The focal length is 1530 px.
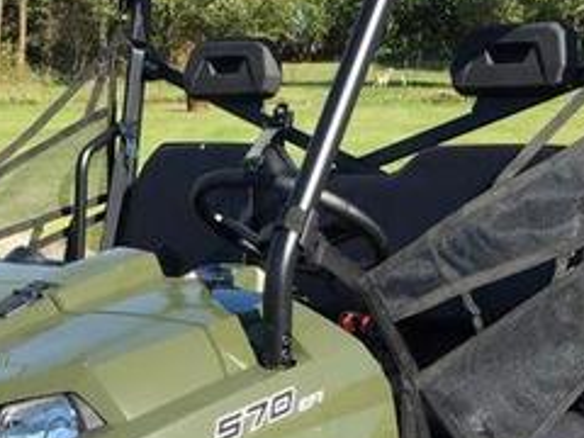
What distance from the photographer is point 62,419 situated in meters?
2.36

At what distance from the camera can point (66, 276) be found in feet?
9.17

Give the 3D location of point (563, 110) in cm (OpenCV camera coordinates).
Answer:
(58, -23, 336)

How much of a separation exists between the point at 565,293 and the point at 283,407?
1.05m

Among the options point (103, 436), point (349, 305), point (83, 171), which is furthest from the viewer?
point (83, 171)

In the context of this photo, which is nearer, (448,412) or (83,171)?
(448,412)

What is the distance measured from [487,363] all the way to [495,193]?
13.4 inches

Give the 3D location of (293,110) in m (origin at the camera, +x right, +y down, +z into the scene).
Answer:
(0.00, -0.24, 3.48)

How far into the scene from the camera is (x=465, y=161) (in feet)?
13.1

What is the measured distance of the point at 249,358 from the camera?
2.56 metres

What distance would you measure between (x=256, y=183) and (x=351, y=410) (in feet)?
1.54

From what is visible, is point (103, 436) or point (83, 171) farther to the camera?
point (83, 171)

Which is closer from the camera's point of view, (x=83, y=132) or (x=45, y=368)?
(x=45, y=368)

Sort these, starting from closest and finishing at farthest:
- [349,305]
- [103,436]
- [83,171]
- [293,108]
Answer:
[103,436]
[349,305]
[293,108]
[83,171]

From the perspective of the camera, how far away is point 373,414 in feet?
8.76

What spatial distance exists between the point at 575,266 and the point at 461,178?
1.60 feet

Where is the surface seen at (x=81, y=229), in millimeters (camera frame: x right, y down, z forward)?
(-595, 31, 4302)

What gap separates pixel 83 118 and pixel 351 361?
1990mm

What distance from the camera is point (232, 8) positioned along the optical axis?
40968mm

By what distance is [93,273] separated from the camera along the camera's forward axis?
9.20 feet

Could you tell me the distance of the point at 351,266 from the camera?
2659mm

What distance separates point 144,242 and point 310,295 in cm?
107

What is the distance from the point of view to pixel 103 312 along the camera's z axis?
8.74 ft
